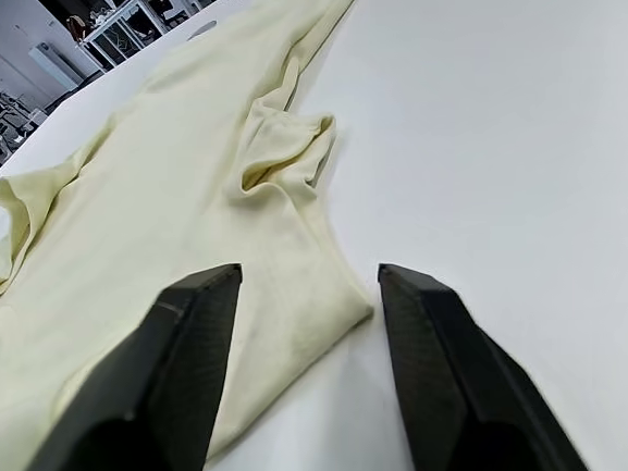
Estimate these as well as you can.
I want to know how far pixel x=58, y=168 is from the camera.
(a) 74.3 centimeters (b) 156.2 centimeters (c) 16.8 centimeters (d) 35.4 centimeters
Answer: d
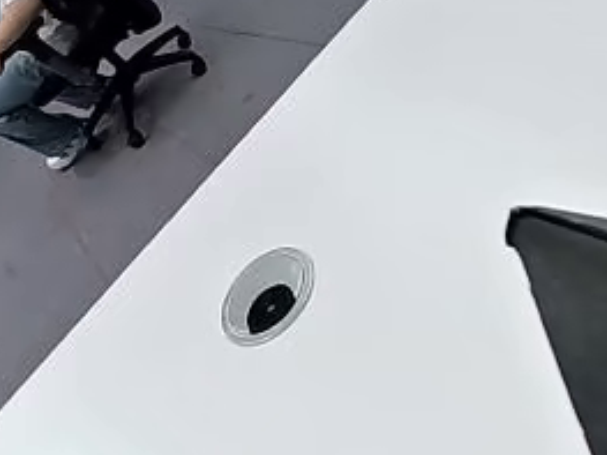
I want to know how far pixel x=321, y=389 is from the camera.
(a) 3.8 centimeters (b) 7.9 centimeters (c) 16.7 centimeters (d) 35.1 centimeters
Answer: d
